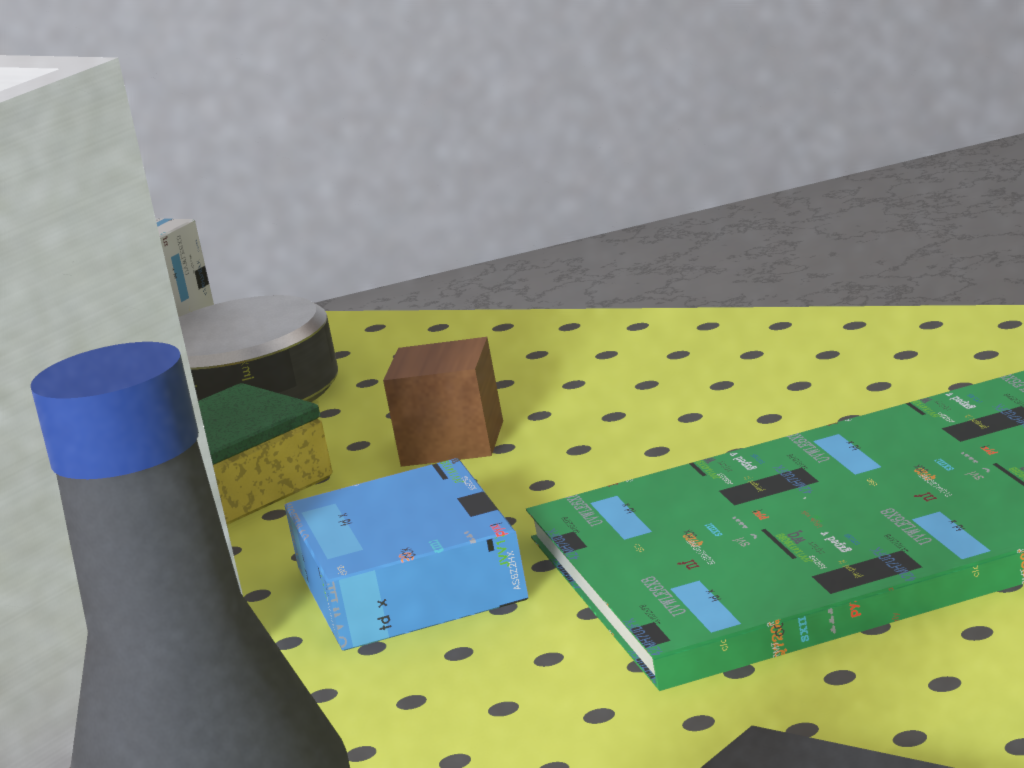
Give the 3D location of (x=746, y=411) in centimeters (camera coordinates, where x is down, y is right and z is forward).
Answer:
(1.1, 9.6, 107.0)

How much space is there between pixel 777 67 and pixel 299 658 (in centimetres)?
346.6

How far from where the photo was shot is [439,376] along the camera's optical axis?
1064mm

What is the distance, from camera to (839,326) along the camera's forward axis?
114.7cm

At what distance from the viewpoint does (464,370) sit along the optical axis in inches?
41.78

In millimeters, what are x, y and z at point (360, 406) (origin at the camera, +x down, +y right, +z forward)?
(10, -67, 1158)

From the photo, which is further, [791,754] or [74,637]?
[74,637]

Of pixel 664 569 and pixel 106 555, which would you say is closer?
pixel 106 555

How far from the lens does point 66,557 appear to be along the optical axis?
86.3 centimetres

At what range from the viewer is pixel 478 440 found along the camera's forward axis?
1072mm

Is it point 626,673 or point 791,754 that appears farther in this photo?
point 626,673

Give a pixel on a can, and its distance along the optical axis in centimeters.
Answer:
(261, 346), 115.2 centimeters

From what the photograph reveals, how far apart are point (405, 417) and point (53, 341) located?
247 millimetres

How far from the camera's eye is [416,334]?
4.066ft

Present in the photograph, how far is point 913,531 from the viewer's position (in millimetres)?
902

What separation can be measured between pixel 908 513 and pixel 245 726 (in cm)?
44.1

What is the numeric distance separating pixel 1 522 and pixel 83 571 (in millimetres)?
334

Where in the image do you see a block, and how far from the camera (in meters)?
(443, 401), 1.067 meters

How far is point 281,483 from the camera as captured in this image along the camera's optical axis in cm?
106.5
